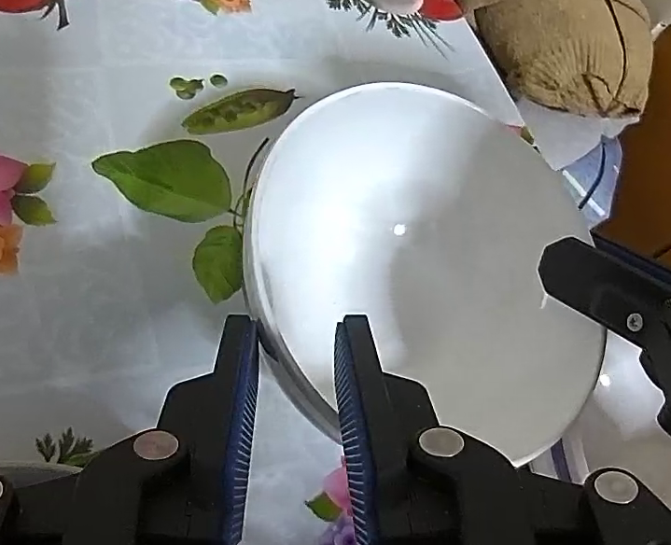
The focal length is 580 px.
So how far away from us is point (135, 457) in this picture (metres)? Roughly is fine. 0.08 meters.
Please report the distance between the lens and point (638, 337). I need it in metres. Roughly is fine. 0.14 meters.
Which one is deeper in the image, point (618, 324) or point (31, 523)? Point (618, 324).
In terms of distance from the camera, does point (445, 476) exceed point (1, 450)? Nope.
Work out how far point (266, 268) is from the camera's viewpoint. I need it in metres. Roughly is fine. 0.14 meters.
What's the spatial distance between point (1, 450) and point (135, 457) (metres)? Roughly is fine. 0.10 meters.
